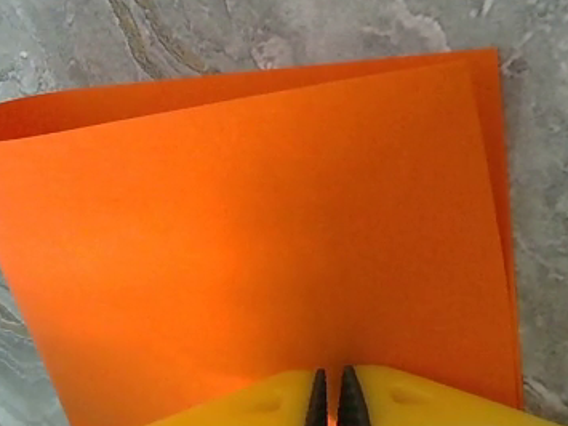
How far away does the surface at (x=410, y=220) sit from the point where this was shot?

Relative to the camera, the surface at (x=410, y=220) sits at a depth of 78 mm.

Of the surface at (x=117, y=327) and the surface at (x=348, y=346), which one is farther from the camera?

Between the surface at (x=348, y=346) and the surface at (x=117, y=327), the greater distance from the camera belongs to the surface at (x=117, y=327).

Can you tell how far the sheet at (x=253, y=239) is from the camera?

Looking through the camera, the sheet at (x=253, y=239) is about 89 mm away.

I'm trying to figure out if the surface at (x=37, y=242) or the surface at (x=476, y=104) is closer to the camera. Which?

The surface at (x=37, y=242) and the surface at (x=476, y=104) differ in depth, and the closer of them is the surface at (x=476, y=104).

